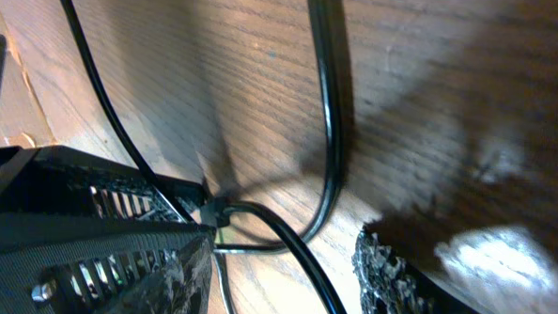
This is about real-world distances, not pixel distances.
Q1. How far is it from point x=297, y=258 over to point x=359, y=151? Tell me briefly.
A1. I get 5.2 cm.

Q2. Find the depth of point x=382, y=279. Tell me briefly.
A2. Estimated at 7.1 cm.

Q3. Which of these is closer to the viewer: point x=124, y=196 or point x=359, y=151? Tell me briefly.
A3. Should be point x=359, y=151.

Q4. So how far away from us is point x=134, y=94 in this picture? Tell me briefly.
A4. The camera is 19.7 cm from point x=134, y=94.

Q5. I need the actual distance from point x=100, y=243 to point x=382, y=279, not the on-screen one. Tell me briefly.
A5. Approximately 10.0 cm.

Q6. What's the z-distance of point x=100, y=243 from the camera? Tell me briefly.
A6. 11.3 cm.

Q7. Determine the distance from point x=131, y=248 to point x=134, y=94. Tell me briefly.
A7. Close to 11.4 cm.

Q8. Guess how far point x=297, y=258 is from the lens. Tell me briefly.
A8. About 11.3 cm from the camera.

